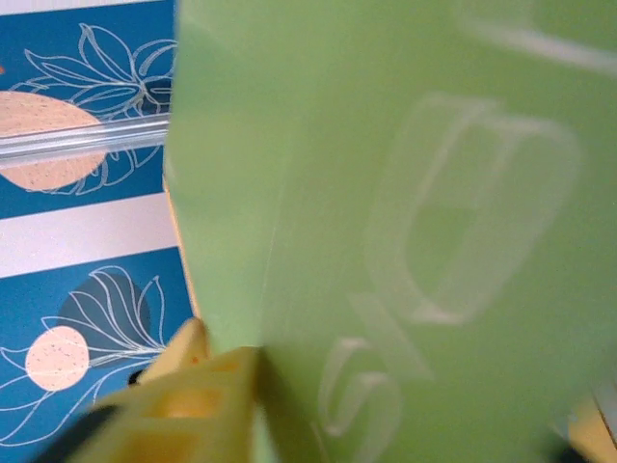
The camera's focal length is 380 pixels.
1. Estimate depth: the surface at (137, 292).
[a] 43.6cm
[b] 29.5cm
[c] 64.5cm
[c]
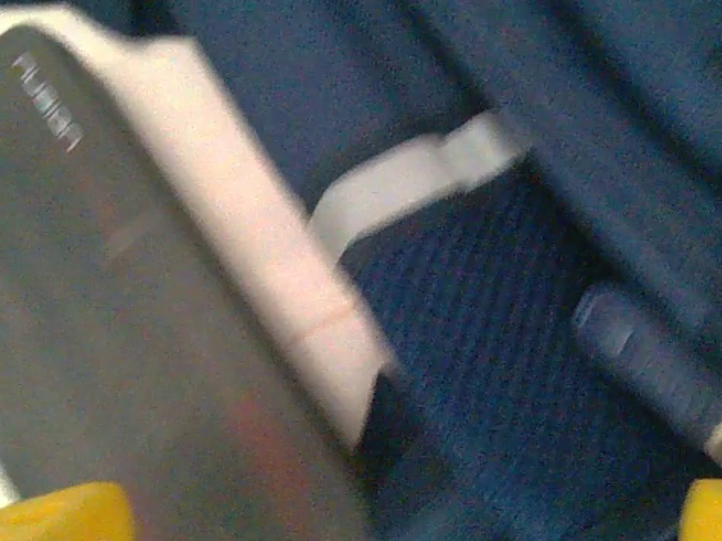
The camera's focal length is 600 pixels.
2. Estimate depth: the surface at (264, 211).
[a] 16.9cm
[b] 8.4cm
[a]
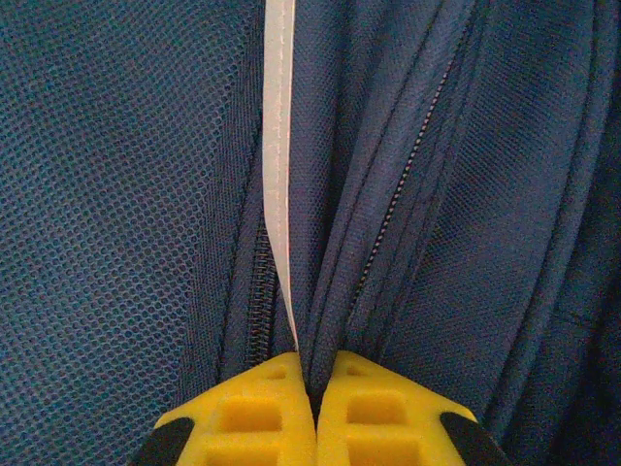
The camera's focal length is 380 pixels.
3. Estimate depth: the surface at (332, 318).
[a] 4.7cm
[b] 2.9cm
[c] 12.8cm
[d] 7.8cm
[d]
